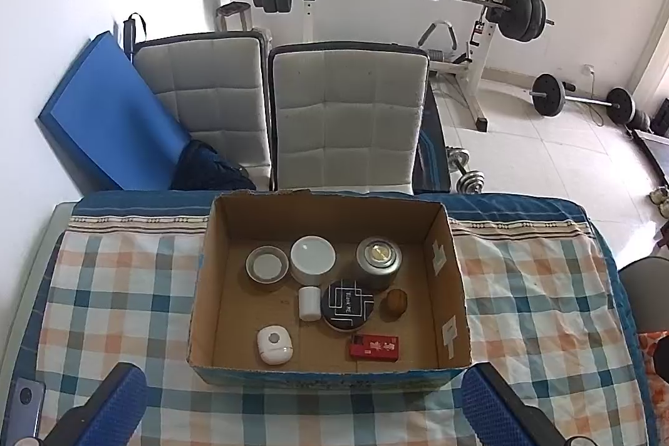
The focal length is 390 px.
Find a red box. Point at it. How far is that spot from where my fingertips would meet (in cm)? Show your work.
Where the fingertips would meet: pixel (299, 352), depth: about 13.1 cm
Red box: pixel (375, 348), depth: about 49.8 cm
Ahead = object depth - fingertip depth = 49.8 - 13.1 = 36.7 cm
Right of the fingertips: about 10.1 cm
Down from the fingertips: about 9.4 cm
Distance = sqrt(ahead^2 + right^2 + down^2) = sqrt(36.7^2 + 10.1^2 + 9.4^2) = 39.2 cm
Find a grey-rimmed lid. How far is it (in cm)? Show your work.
Pixel: (267, 264)
Edge pixels: (245, 265), (289, 265)
Apparent size = 289 - 245 = 44 px
Actual size: about 6.2 cm
Distance = focal length * actual size / apparent size = 390 * 6.2 / 44 = 55.0 cm
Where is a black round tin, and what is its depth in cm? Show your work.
Pixel: (348, 304)
Edge pixels: (321, 304), (373, 307)
Apparent size = sqrt((373 - 321)^2 + (307 - 304)^2) = 52 px
Actual size: about 7.2 cm
Distance = focal length * actual size / apparent size = 390 * 7.2 / 52 = 54.0 cm
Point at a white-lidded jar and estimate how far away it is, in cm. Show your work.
Pixel: (312, 257)
Edge pixels: (312, 235), (312, 285)
Apparent size = 285 - 235 = 50 px
Actual size: about 7.3 cm
Distance = focal length * actual size / apparent size = 390 * 7.3 / 50 = 56.9 cm
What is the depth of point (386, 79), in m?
0.824
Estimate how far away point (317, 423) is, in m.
0.453
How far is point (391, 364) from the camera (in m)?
0.496
